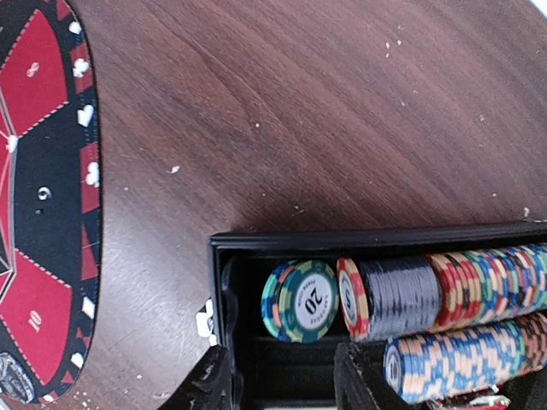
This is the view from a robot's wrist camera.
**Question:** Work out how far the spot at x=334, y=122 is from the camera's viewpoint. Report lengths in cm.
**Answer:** Approx. 15.2 cm.

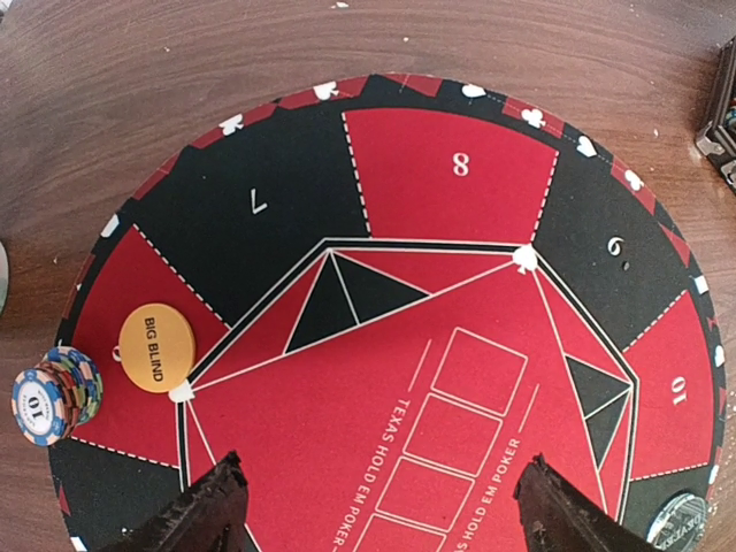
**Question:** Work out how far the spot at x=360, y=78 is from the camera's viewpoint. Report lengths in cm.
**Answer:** Approx. 21.2 cm.

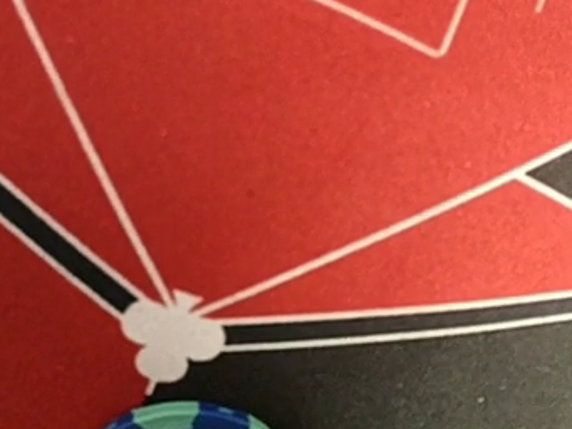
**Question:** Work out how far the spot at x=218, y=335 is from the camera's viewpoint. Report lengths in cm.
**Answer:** Approx. 8.8 cm.

